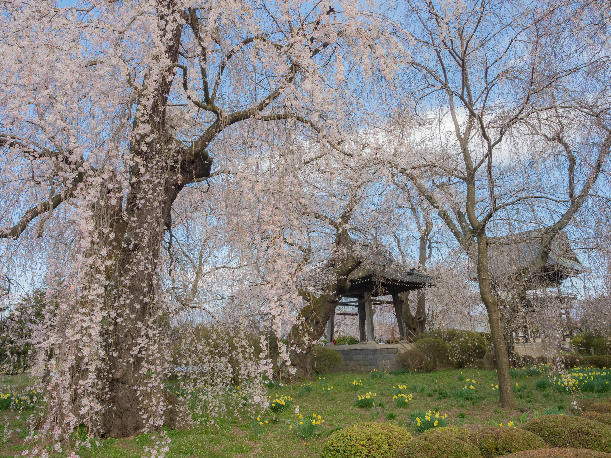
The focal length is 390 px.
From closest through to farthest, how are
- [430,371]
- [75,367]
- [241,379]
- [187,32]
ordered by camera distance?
[75,367] → [187,32] → [241,379] → [430,371]

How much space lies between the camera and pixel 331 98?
3.63 metres

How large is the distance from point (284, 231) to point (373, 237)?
677 centimetres

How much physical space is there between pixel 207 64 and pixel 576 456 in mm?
4320

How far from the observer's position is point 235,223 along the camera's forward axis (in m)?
3.21

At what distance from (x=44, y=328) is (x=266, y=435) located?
3.10 metres

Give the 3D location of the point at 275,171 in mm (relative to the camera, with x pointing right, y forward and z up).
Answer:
(-264, 3424, 506)

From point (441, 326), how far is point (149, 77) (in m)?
16.1

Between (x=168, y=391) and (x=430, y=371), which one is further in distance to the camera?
(x=430, y=371)

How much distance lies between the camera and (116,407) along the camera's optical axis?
481 centimetres

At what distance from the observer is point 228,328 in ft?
22.8

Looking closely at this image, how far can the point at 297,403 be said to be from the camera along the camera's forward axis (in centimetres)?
727

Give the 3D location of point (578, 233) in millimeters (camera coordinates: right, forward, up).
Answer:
(3976, 5699, -59)

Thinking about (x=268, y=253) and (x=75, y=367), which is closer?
(x=268, y=253)

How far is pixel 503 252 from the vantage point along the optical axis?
21.3 ft

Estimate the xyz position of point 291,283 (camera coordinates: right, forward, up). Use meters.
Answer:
(-0.10, 2.98, -0.41)

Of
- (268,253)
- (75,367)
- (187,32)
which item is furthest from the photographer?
(187,32)

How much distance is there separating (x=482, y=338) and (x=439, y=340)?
162 centimetres

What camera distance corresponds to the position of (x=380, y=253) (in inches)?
450

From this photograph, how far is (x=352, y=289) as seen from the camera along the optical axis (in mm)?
12859

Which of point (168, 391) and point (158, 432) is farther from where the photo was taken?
point (168, 391)

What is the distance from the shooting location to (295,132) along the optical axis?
343cm

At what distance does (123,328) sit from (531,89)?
21.4 feet
